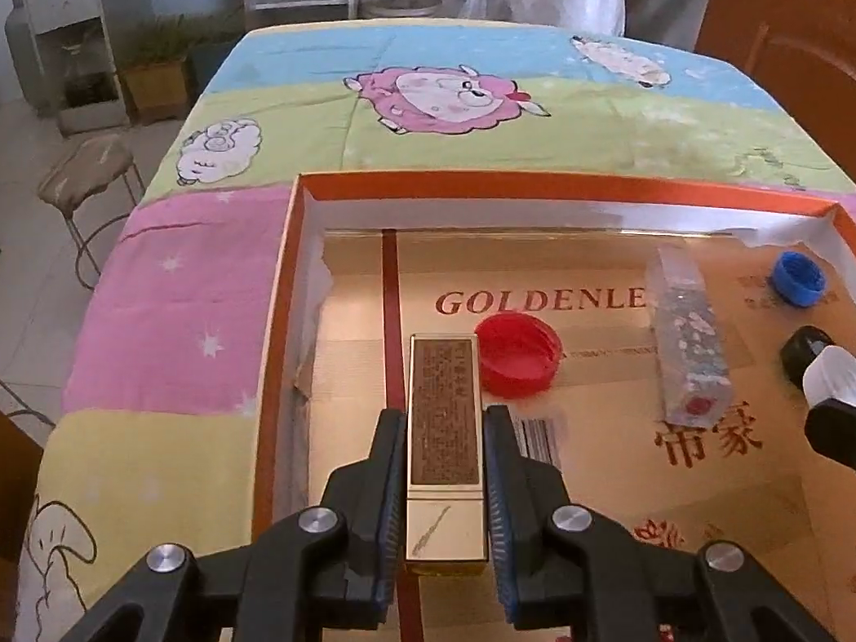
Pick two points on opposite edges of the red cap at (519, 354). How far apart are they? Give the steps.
Real size ≈ 3.1 cm
Opposite edges: (515, 311), (525, 399)
Apparent size = √((525 - 515)² + (399 - 311)²) = 89 px
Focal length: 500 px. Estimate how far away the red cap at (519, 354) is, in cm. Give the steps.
Distance = focal length × real size / apparent size = 500 × 3.1 / 89 = 17.4 cm
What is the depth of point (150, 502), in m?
0.131
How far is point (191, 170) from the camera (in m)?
0.248
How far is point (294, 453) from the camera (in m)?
0.147
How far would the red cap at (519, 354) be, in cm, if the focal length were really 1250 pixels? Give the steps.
Distance = focal length × real size / apparent size = 1250 × 3.1 / 89 = 43.5 cm
